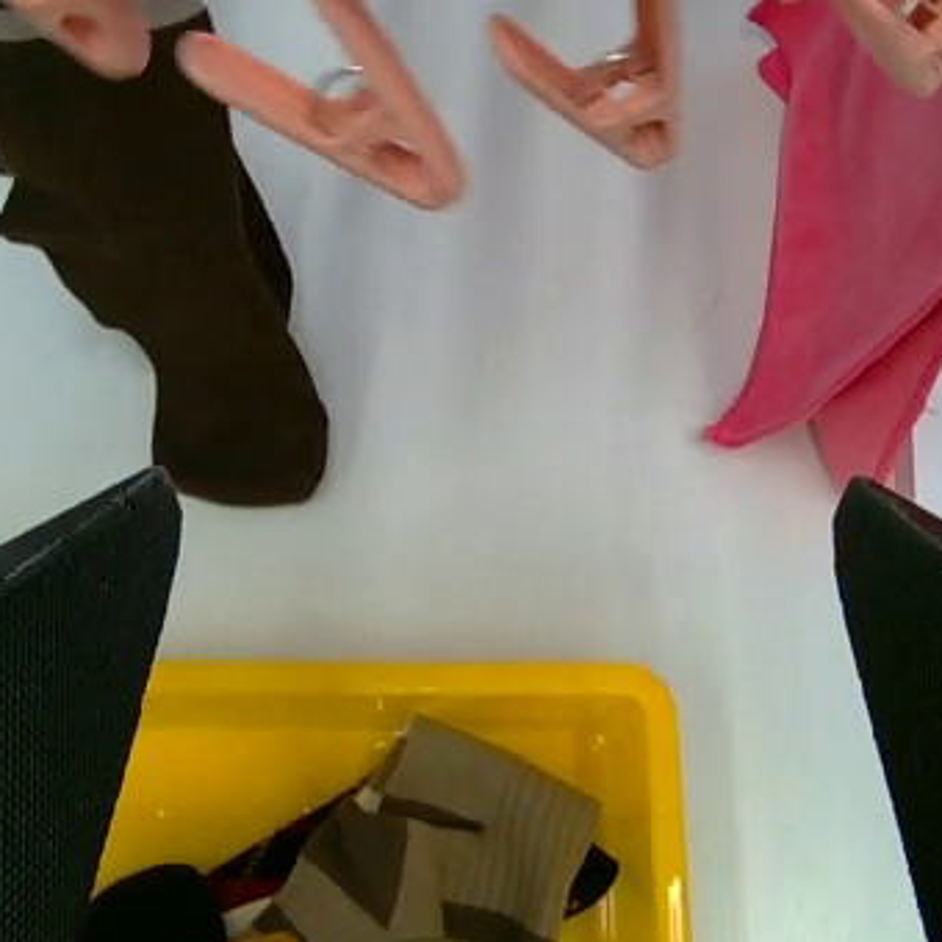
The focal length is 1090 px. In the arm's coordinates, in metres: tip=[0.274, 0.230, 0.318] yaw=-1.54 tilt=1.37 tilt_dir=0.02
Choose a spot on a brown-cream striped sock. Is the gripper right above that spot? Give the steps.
Brown-cream striped sock: at (422, 901)
Where the gripper would land: (503, 785)
Offset right in the picture ≈ -0.026 m
Offset up in the picture ≈ -0.037 m
Picture right, in the arm's axes = (cos(yaw), sin(yaw)) = (cos(-1.54), sin(-1.54)) = (0.031, -1.000)
Picture up, in the arm's axes = (-sin(yaw), cos(yaw)) = (1.000, 0.031)
Move = offset right * picture right + offset up * picture up = -0.026 * (0.031, -1.000) + (-0.037) * (1.000, 0.031) = (-0.038, 0.025) m
Target = tip + move = (0.274, 0.230) + (-0.038, 0.025) = (0.236, 0.255) m
Distance to move = sqrt((-0.038)^2 + 0.025^2) = 0.045 m
Lined up (within 0.02 m)? 0.045 >= 0.02, so no
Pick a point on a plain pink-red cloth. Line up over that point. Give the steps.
Plain pink-red cloth: at (915, 203)
Where the gripper would land: (503, 785)
Offset right in the picture ≈ 0.158 m
Offset up in the picture ≈ 0.204 m
Picture right, in the arm's axes = (cos(yaw), sin(yaw)) = (cos(-1.54), sin(-1.54)) = (0.031, -1.000)
Picture up, in the arm's axes = (-sin(yaw), cos(yaw)) = (1.000, 0.031)
Move = offset right * picture right + offset up * picture up = 0.158 * (0.031, -1.000) + 0.204 * (1.000, 0.031) = (0.209, -0.152) m
Target = tip + move = (0.274, 0.230) + (0.209, -0.152) = (0.483, 0.078) m
Distance to move = sqrt(0.209^2 + (-0.152)^2) = 0.258 m
Lined up before the move (within 0.02 m)? 0.258 >= 0.02, so no
